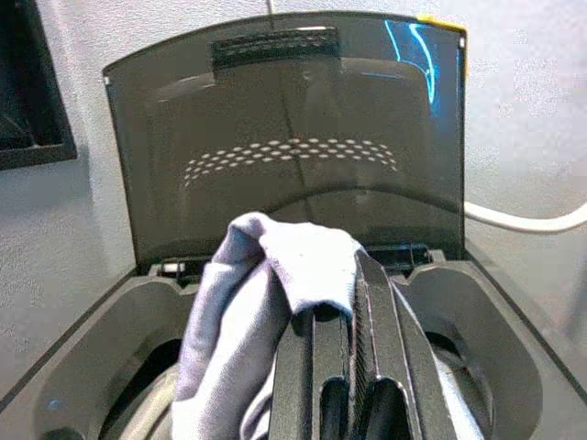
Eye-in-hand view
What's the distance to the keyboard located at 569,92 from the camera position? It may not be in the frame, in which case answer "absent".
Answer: absent
Is pixel 256,308 farther from the camera than pixel 496,360? Answer yes or no.
Answer: No
So is the cloth located at 262,312 further from the camera than 7.5in, would you say? Answer yes or no. It may not be in the frame, in which case answer "absent".
Answer: No
What's the camera's distance to pixel 171,53?
Answer: 16.9in
